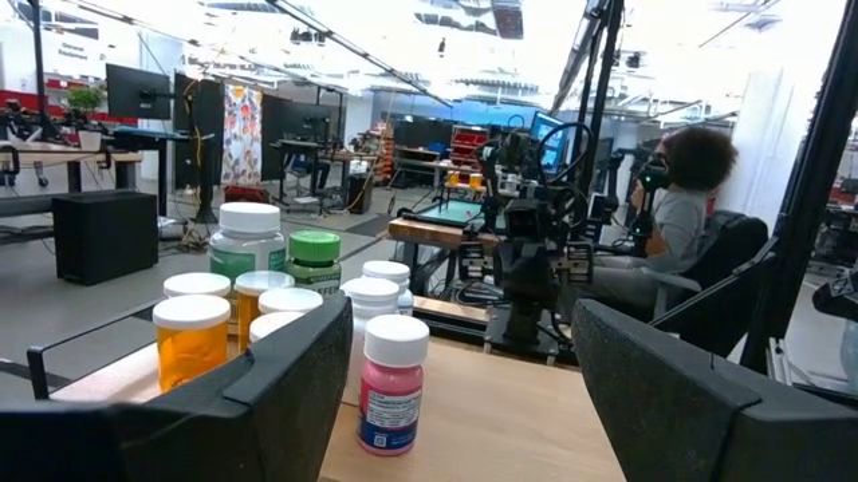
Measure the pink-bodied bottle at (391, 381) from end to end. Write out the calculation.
Physical size: about 8.6 cm
Edge pixels: (384, 455), (399, 314)
Apparent size = sqrt((399 - 384)^2 + (455 - 314)^2) = 142 px
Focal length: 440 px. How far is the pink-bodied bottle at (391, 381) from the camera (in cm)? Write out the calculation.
Distance from the camera = focal length * physical size / apparent size = 440 * 8.6 / 142 = 26.6 cm
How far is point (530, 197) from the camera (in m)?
0.613
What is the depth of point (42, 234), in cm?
303.4
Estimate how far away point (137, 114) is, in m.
3.527
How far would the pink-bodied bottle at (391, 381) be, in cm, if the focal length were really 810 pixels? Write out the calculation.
Distance from the camera = focal length * physical size / apparent size = 810 * 8.6 / 142 = 49.1 cm
